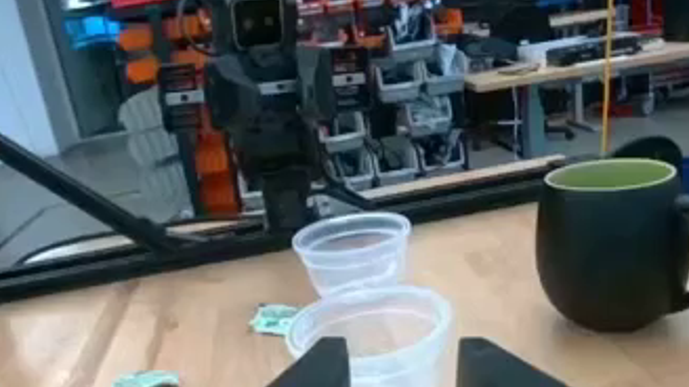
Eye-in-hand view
Straight-line range from the fingertips to the dark green mug near (616, 211): 36.3 cm.
